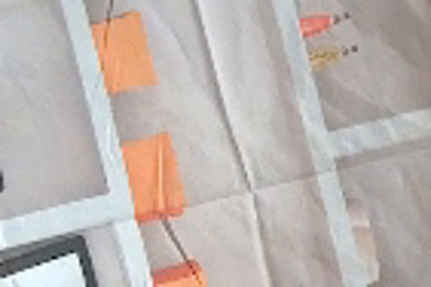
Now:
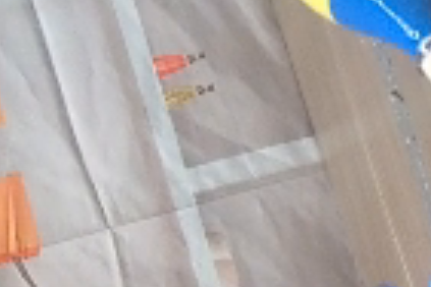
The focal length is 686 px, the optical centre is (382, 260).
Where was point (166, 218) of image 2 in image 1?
[306, 182]
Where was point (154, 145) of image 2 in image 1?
[296, 107]
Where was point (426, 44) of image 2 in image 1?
out of view
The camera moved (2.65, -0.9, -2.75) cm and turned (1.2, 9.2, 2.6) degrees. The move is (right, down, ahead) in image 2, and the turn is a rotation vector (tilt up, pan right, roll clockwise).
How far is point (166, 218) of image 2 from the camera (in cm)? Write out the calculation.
Same point in image 1: (306, 182)
Lens distortion: small, but non-square pixels can throw off triangulation
Depth by eye ≈ 55.5 cm
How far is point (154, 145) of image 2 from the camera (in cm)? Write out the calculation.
Same point in image 1: (296, 107)
Lens distortion: small, but non-square pixels can throw off triangulation
Depth by eye ≈ 55.6 cm
